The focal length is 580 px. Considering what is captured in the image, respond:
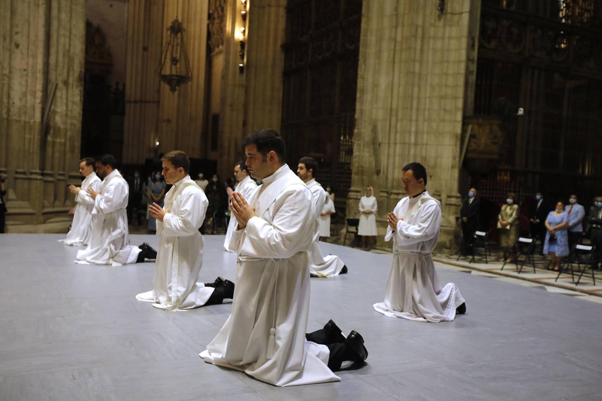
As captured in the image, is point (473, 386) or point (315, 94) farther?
point (315, 94)

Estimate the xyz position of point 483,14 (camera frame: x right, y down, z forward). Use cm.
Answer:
(475, -484, 1505)

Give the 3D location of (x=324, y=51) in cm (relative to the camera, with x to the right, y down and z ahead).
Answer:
(76, -485, 1887)

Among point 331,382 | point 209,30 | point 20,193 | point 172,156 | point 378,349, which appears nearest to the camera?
point 331,382

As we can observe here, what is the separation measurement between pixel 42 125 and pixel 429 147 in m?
9.22

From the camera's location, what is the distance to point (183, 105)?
82.2ft

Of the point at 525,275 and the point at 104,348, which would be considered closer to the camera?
the point at 104,348

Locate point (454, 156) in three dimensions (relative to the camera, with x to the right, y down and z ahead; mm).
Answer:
(3711, -1074, 13965)

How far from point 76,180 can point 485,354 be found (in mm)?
12067

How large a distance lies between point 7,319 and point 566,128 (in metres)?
15.6

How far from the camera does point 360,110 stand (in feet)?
51.6

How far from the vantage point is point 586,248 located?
1057 cm

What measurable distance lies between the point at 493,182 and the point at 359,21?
20.0 feet

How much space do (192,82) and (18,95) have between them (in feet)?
40.2

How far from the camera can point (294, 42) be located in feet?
68.1

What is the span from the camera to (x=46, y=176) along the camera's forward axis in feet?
45.0

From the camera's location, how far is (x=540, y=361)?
5.03m

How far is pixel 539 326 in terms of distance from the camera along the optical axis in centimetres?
639

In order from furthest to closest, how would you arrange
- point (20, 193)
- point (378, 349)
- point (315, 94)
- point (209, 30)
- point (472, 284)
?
point (209, 30), point (315, 94), point (20, 193), point (472, 284), point (378, 349)

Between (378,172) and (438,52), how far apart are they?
132 inches

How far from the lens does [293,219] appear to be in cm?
397

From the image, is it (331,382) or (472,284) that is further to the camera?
(472,284)

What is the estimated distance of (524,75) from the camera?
619 inches
